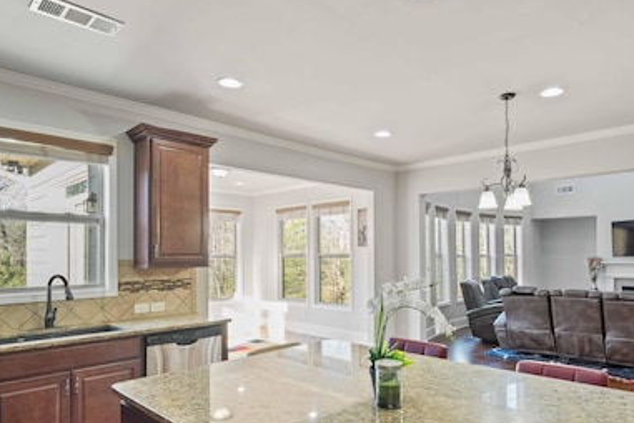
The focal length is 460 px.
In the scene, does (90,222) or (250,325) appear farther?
(250,325)

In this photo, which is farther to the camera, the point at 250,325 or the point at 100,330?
the point at 250,325

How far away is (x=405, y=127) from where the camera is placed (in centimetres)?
462

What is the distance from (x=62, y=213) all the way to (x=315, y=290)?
4.83 m

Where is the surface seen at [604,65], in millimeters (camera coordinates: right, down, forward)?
(1951, -968, 3062)

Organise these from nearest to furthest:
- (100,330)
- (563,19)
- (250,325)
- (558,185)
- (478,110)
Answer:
1. (563,19)
2. (100,330)
3. (478,110)
4. (250,325)
5. (558,185)

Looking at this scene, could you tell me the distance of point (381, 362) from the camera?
5.00ft

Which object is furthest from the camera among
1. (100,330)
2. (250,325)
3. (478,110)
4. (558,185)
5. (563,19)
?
(558,185)

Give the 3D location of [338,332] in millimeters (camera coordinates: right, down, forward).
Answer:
(383, 2035, 7441)

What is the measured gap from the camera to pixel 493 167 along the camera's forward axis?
17.9ft

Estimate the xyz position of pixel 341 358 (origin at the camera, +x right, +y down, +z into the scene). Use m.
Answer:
(0.14, 0.77, 2.30)

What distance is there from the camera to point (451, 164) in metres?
5.92

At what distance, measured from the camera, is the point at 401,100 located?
3.87m

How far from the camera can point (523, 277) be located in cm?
1010

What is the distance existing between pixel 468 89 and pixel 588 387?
2.50 meters

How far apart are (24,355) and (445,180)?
485 cm

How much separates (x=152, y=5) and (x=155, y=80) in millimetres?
1052

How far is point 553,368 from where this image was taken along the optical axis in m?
1.98

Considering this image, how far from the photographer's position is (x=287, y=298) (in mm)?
8390

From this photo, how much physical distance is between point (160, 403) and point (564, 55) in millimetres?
3032

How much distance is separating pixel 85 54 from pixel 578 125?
417 cm

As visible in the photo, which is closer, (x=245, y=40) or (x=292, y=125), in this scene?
(x=245, y=40)

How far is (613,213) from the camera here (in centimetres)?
896
